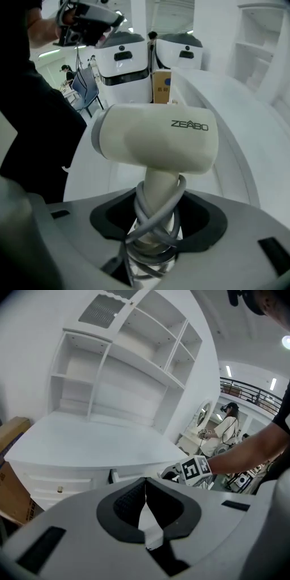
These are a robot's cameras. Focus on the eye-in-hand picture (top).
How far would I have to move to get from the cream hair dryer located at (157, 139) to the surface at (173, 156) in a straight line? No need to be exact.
2 cm
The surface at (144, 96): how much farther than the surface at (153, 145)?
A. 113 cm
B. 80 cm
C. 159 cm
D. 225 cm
B
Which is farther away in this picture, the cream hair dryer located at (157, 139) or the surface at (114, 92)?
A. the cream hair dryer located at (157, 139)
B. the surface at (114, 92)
B
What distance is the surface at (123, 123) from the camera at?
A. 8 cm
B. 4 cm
A
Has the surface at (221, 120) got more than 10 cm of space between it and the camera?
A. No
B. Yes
B
